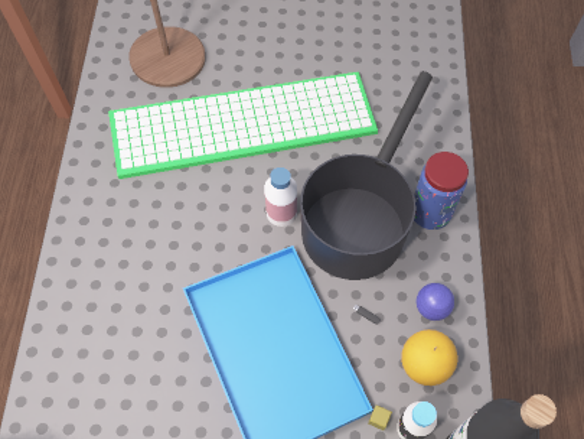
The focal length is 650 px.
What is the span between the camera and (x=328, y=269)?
99.5 cm

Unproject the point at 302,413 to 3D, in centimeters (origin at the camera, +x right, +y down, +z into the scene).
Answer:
(1.4, 27.2, 90.2)

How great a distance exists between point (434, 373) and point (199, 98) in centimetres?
61.0

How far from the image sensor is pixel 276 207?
99.6 cm

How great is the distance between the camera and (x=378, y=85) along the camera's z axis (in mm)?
1184

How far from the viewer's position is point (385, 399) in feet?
3.00

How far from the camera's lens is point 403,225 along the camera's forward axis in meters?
1.03

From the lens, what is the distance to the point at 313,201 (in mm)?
1054

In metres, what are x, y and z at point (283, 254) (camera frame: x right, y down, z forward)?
(-0.013, 0.055, 1.016)

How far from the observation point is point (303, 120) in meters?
1.13

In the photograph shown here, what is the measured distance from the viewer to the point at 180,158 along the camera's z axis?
1.09 meters

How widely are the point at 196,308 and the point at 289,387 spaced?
0.18 metres

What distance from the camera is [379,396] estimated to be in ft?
3.00

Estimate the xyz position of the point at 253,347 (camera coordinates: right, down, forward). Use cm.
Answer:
(-5.7, 18.6, 94.9)

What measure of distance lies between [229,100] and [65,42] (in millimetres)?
1394
